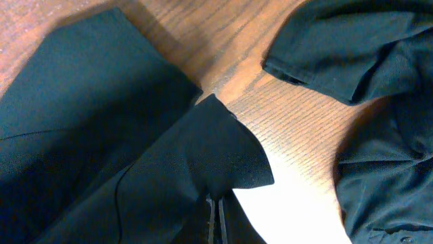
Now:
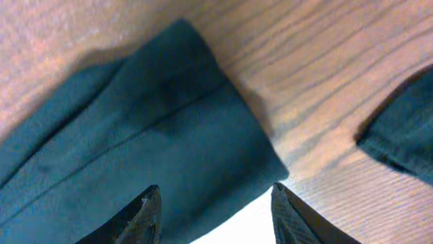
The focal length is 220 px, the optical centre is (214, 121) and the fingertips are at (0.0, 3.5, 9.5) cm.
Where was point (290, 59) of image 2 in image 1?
[201, 10]
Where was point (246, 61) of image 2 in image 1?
[170, 15]
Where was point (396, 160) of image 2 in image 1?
[291, 75]
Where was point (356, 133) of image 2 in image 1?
[261, 60]
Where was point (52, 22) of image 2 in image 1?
[27, 3]
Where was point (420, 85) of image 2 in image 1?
[298, 17]
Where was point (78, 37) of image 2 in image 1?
[47, 12]
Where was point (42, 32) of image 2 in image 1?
[21, 11]
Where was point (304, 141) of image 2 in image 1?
[225, 71]
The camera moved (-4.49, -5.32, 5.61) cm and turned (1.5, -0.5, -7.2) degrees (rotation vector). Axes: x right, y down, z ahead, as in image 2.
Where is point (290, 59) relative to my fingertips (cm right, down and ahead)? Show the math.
Same point in image 1: (201, 10)
Lens distortion: small
With the camera's turn undone = (201, 10) rotated by (-1.5, 0.5, 7.2) degrees = (217, 17)
Shift in x = 217 - 290 = -73 px
Pixels from centre = 217 - 214 = 3 px
Depth = (focal length * move right - pixels from centre * move ahead) / shift = (220 * (-4.49) - 3 * 5.61) / (-73) = (-987.8 - 16.83) / (-73) = -1004.63 / (-73) = 13.8 cm
Right of the camera = (x - centre x) * depth / focal length = (290 - 214) * 13.8 / 220 = 4.8 cm
Down from the camera = (y - centre y) * depth / focal length = (59 - 121) * 13.8 / 220 = -3.9 cm
Offset = (right, down, depth) - fingertips = (4.8, -3.9, 13.8) - (0.0, 3.5, 9.5) = (4.8, -7.4, 4.3) cm
Between the fingers? no
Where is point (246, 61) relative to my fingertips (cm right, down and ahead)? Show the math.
Same point in image 1: (170, 15)
Lens distortion: small
With the camera's turn undone = (170, 15) rotated by (-1.5, 0.5, 7.2) degrees = (186, 18)
Shift in x = 186 - 246 = -60 px
Pixels from centre = 186 - 214 = -28 px
Depth = (focal length * move right - pixels from centre * move ahead) / shift = (220 * (-4.49) - (-28) * 5.61) / (-60) = (-987.8 - (-157.08)) / (-60) = -830.72 / (-60) = 13.8 cm
Right of the camera = (x - centre x) * depth / focal length = (246 - 214) * 13.8 / 220 = 2.0 cm
Down from the camera = (y - centre y) * depth / focal length = (61 - 121) * 13.8 / 220 = -3.8 cm
Offset = (right, down, depth) - fingertips = (2.0, -3.8, 13.8) - (0.0, 3.5, 9.5) = (2.0, -7.3, 4.3) cm
Between the fingers? no
